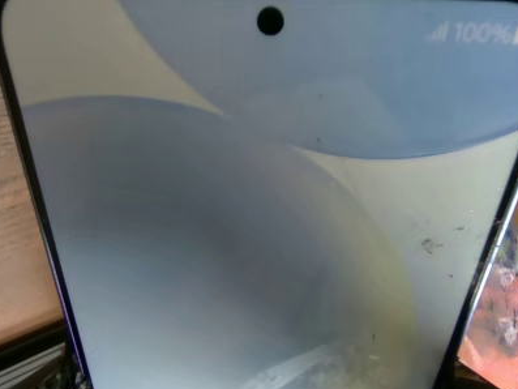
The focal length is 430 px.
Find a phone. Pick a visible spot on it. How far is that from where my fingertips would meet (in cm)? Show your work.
Where the fingertips would meet: at (261, 375), depth ≈ 9.5 cm
Phone: at (278, 139), depth ≈ 6.0 cm
Ahead = object depth - fingertip depth = 6.0 - 9.5 = -3.5 cm
Right of the fingertips ≈ 0.3 cm
Down from the fingertips ≈ -4.6 cm
Total distance = √(ahead² + right² + down²) = √((-3.5)² + 0.3² + (-4.6)²) = 5.8 cm
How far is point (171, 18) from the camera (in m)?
0.05
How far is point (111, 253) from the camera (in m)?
0.07
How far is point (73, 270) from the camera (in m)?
0.07
